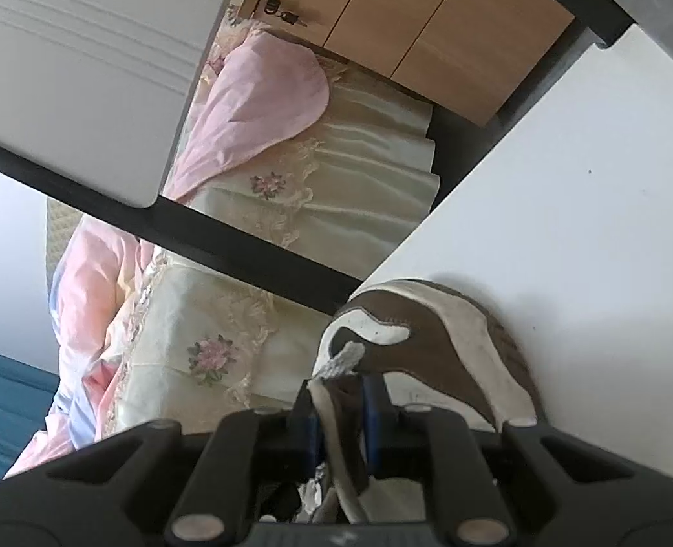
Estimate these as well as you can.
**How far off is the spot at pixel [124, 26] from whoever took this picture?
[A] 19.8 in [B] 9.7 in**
B

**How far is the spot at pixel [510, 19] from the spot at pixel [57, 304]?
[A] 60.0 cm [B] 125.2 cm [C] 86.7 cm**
B

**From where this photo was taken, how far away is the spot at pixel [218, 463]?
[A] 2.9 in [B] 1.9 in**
A

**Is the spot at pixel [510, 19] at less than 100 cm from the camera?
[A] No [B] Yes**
B

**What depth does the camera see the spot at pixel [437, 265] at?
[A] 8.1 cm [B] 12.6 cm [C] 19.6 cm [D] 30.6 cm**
D

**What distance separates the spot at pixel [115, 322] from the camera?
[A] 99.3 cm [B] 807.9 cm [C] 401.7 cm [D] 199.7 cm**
A

